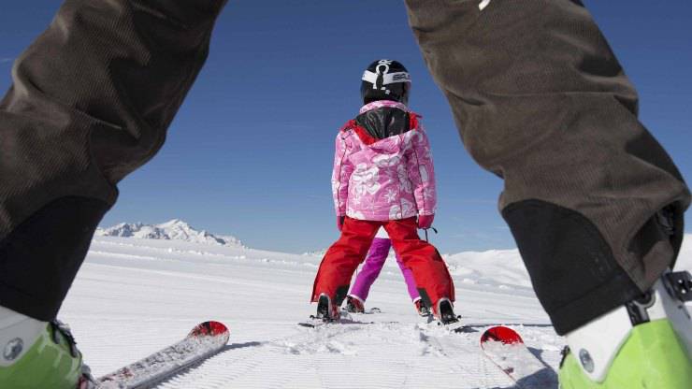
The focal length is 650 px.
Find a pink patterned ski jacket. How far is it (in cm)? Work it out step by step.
Location: (383, 171)
Edges: (367, 104), (395, 219)
Apparent size = √((395 - 367)² + (219 - 104)²) = 118 px
Real size ≈ 51.4 cm
Depth = focal length × real size / apparent size = 650 × 51.4 / 118 = 283.1 cm
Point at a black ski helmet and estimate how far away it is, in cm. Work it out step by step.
Location: (385, 82)
Edges: (360, 84), (410, 79)
Apparent size = √((410 - 360)² + (84 - 79)²) = 50 px
Real size ≈ 22.4 cm
Depth = focal length × real size / apparent size = 650 × 22.4 / 50 = 291.2 cm
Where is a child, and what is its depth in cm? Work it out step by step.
Location: (382, 194)
Edges: (338, 318), (384, 60)
Apparent size = √((384 - 338)² + (318 - 60)²) = 262 px
Real size ≈ 113.6 cm
Depth = focal length × real size / apparent size = 650 × 113.6 / 262 = 281.8 cm
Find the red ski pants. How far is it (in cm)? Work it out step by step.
Location: (401, 243)
Edges: (324, 256), (446, 266)
Apparent size = √((446 - 324)² + (266 - 256)²) = 122 px
Real size ≈ 49.9 cm
Depth = focal length × real size / apparent size = 650 × 49.9 / 122 = 265.9 cm
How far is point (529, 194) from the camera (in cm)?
114.3
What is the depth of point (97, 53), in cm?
118.6
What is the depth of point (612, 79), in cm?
114.7
